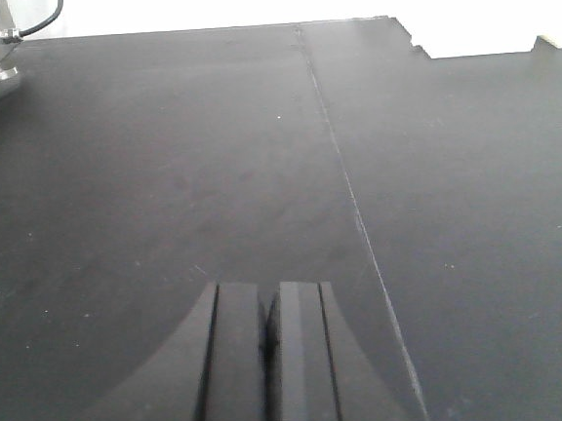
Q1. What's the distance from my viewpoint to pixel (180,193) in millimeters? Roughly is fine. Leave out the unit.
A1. 400

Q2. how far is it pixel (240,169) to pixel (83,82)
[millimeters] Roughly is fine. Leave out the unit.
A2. 309

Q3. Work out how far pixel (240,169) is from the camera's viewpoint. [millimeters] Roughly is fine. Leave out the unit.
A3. 426

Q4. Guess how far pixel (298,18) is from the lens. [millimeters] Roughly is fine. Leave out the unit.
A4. 764

